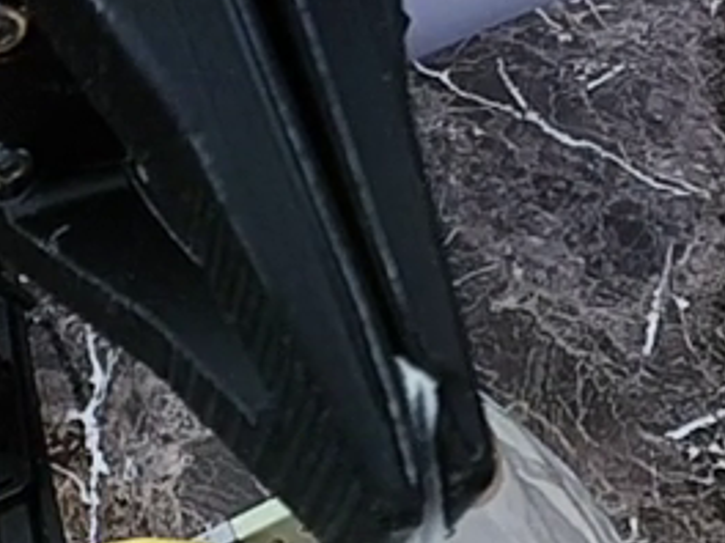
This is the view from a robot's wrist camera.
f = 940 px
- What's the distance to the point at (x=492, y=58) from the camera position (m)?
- about 0.726 m
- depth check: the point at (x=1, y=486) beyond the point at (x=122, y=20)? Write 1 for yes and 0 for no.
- 1
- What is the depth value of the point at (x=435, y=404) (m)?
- about 0.073 m
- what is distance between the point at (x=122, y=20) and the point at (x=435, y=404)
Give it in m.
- about 0.039 m
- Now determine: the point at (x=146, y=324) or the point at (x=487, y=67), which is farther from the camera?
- the point at (x=487, y=67)
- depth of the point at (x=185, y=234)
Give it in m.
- about 0.078 m
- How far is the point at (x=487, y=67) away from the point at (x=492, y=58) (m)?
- about 0.011 m
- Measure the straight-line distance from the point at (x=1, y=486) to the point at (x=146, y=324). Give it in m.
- about 0.470 m
